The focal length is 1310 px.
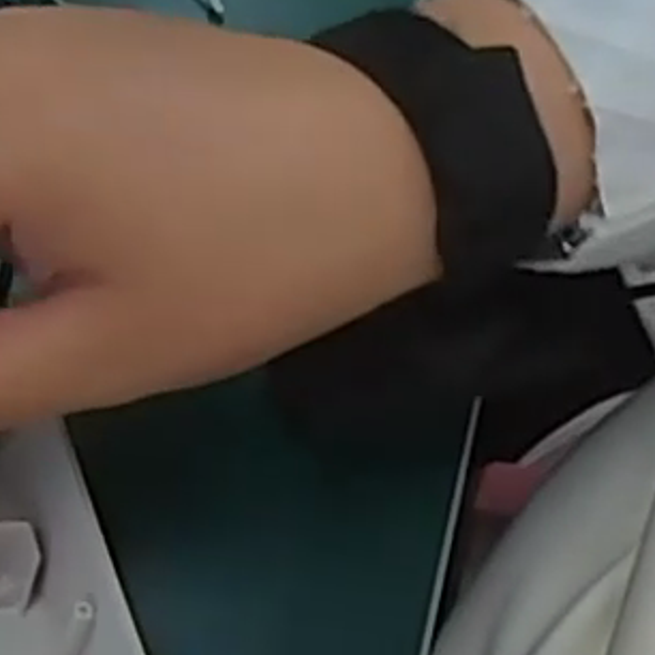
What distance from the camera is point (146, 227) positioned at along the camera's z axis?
23.6 cm

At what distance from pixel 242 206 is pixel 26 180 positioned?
39 mm

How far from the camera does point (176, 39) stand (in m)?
0.261

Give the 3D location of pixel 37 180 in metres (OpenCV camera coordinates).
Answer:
(-0.051, -0.026, 0.230)

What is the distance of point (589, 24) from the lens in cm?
27.1

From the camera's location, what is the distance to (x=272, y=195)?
241 millimetres

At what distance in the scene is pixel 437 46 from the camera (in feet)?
0.866

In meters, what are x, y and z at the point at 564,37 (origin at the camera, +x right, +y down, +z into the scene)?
(0.046, -0.057, 0.269)

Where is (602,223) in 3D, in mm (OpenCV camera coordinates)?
(55, -21, 277)

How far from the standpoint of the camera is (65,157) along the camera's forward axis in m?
0.231

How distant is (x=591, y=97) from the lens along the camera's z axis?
0.266 meters

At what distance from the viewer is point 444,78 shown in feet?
0.850

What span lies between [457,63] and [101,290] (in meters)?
0.082

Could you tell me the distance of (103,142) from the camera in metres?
0.233
